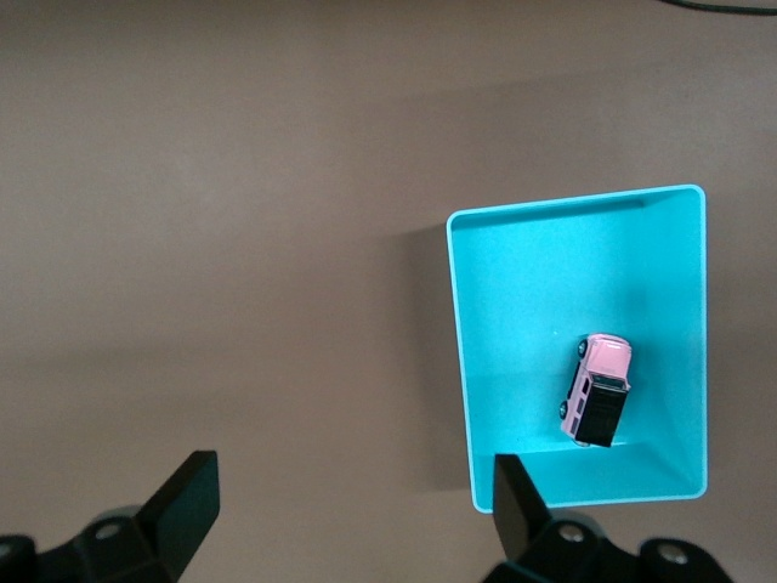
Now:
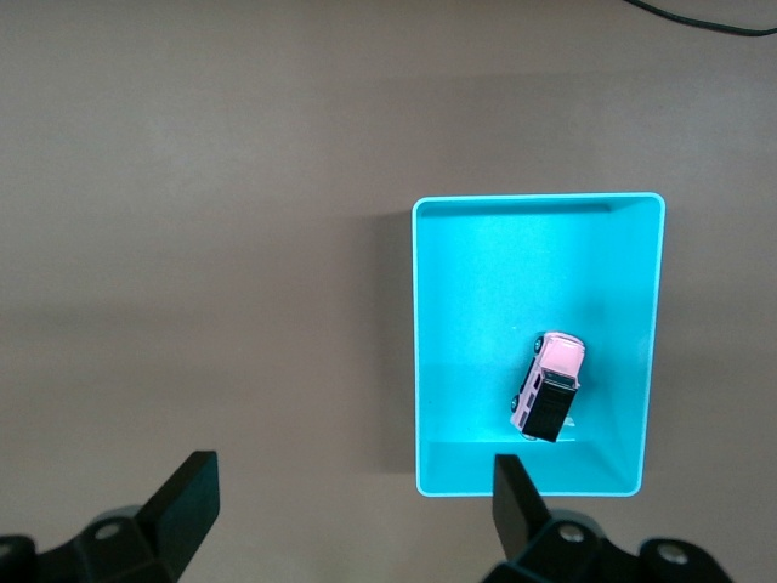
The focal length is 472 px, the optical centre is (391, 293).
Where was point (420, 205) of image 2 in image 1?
[454, 219]
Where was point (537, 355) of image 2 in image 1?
[582, 359]
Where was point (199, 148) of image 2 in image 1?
[228, 184]
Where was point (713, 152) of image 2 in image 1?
[746, 136]
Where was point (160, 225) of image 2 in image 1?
[196, 262]
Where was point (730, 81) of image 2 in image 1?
[757, 63]
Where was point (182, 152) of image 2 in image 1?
[212, 189]
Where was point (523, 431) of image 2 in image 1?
[576, 438]
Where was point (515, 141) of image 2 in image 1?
[540, 146]
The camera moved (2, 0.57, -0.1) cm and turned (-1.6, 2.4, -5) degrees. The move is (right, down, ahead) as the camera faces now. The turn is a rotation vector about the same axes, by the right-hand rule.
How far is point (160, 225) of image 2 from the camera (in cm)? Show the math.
Match in image 1: (196, 262)
Lens distortion: small
Corrected for the turn = (196, 262) rotated by (1.6, -2.4, 5) degrees = (176, 230)
Shift in x = 176 - 160 = 16 px
Pixels from centre = 176 - 391 = -215 px
Depth = (focal length · move right - pixels from centre · move ahead) / shift = (472 · 2 - (-215) · (-0.1)) / 16 = (944 - 21.5) / 16 = 922.5 / 16 = 57.7 cm
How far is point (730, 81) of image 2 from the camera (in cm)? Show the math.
Match in image 1: (757, 63)
Lens distortion: small
Corrected for the turn = (757, 63) rotated by (1.6, -2.4, 5) degrees = (749, 86)
Shift in x = 749 - 730 = 19 px
Pixels from centre = 749 - 391 = 358 px
Depth = (focal length · move right - pixels from centre · move ahead) / shift = (472 · 2 - 358 · (-0.1)) / 19 = (944 - (-35.8)) / 19 = 979.8 / 19 = 51.6 cm
